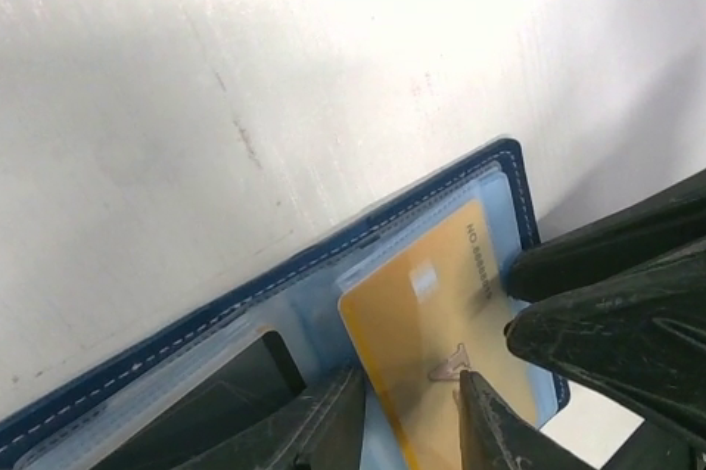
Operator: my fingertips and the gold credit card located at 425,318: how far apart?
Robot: 1.7 centimetres
